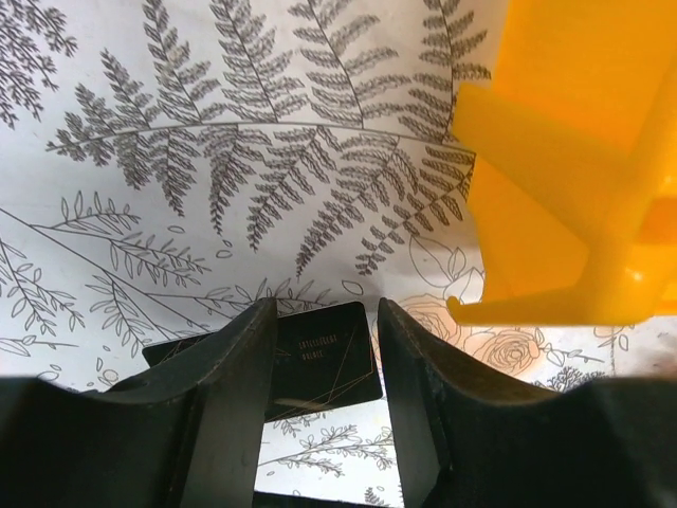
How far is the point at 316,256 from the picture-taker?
0.142 metres

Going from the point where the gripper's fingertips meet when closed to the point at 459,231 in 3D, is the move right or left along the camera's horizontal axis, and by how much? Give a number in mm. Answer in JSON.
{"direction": "right", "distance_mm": 46}

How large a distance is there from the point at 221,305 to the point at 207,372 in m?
0.069

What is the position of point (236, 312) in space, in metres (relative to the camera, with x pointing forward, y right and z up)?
(0.151, -0.034, -0.020)

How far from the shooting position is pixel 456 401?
63 mm

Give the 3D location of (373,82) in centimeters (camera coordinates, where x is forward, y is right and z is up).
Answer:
(11.5, 1.2, 4.9)

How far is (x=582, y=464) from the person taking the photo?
0.118 ft

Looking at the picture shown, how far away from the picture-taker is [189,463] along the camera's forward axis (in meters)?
0.060

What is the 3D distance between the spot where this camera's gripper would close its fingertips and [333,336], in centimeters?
1.4

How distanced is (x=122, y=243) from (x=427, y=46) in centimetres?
11.0

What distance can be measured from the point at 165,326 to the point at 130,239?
0.119ft

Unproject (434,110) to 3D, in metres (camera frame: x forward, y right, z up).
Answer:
(0.120, 0.030, 0.043)

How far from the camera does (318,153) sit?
0.124 meters

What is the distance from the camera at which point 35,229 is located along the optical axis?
0.129 metres

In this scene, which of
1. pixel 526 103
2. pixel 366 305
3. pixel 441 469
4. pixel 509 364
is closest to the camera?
pixel 441 469

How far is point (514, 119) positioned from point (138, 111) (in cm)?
9.7

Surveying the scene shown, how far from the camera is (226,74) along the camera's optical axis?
0.112 metres

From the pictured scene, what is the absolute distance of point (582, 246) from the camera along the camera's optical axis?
0.066 meters

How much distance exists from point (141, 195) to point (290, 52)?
6.2 centimetres

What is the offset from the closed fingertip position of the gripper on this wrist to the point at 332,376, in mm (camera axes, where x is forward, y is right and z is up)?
(16, 3, -29)

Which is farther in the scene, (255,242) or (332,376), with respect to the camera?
(332,376)

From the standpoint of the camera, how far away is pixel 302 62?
111 mm

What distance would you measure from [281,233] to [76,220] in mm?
64

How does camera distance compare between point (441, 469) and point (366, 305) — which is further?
point (366, 305)

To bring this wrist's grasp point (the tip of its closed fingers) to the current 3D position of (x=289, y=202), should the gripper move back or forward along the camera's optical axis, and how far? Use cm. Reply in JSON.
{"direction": "back", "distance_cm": 1.8}

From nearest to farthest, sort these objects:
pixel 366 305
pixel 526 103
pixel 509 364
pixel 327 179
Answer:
pixel 526 103 < pixel 327 179 < pixel 366 305 < pixel 509 364

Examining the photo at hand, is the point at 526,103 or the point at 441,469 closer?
the point at 441,469
